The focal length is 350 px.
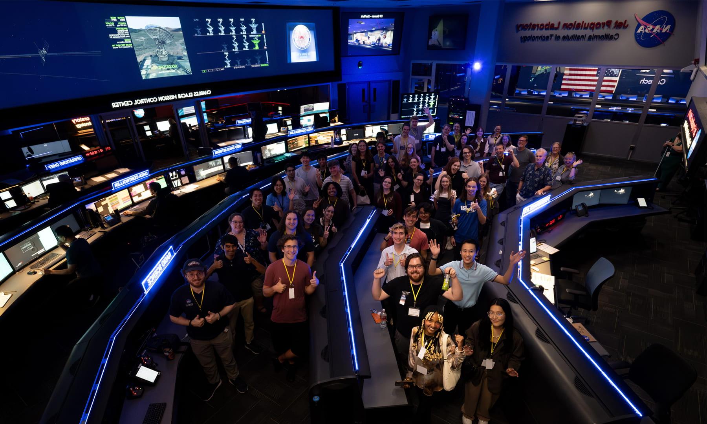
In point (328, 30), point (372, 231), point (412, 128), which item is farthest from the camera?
point (328, 30)

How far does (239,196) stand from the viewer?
520 centimetres

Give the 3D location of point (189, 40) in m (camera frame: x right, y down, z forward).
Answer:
(-3.43, -3.60, 7.26)

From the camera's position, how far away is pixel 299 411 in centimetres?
316

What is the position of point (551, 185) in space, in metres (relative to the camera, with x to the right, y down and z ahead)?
(3.08, -0.41, 5.39)

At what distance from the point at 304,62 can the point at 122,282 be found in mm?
6894

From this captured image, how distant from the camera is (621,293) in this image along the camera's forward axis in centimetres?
474

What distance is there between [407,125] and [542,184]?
4.37 meters

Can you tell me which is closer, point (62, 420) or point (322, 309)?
point (62, 420)

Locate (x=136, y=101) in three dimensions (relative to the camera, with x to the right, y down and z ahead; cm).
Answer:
(-428, -218, 684)

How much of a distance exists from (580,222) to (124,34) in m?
8.44

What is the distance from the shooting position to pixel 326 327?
2.91 m

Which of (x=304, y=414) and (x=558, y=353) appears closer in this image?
(x=558, y=353)

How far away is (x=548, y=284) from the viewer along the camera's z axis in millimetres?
3838

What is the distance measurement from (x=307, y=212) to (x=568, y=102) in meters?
14.7

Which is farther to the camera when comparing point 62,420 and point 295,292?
point 295,292

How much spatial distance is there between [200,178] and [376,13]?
24.5ft

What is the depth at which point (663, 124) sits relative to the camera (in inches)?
370

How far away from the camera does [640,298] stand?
15.2ft

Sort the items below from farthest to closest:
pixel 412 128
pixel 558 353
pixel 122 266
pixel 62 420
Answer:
pixel 412 128 > pixel 122 266 > pixel 558 353 > pixel 62 420

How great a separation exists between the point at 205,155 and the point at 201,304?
20.0 ft

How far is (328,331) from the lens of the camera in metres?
2.82

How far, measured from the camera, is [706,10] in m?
6.91
